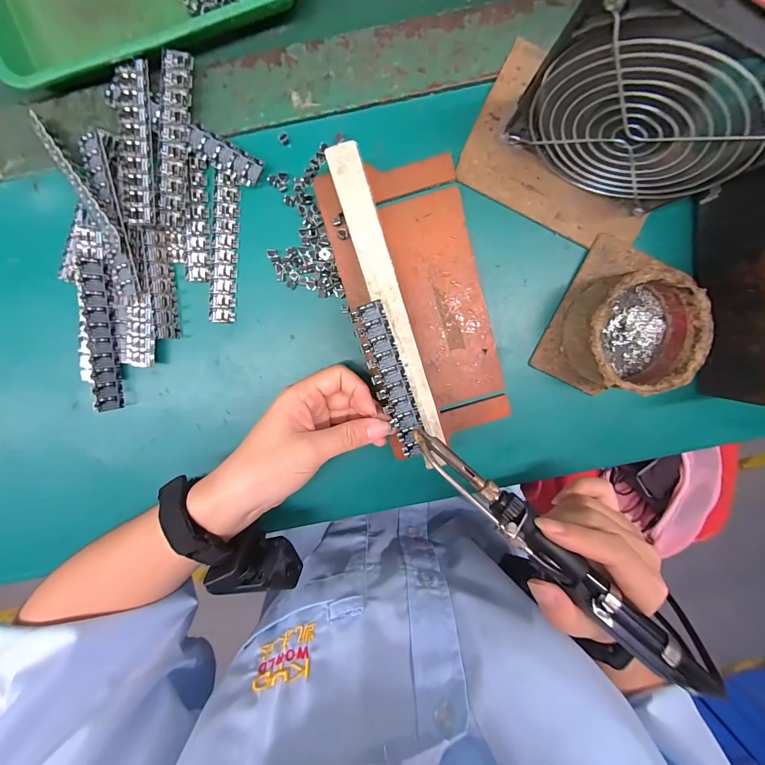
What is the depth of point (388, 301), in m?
0.229
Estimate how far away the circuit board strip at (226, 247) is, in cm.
25.3
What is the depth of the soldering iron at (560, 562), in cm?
19.3
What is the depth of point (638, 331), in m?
0.225
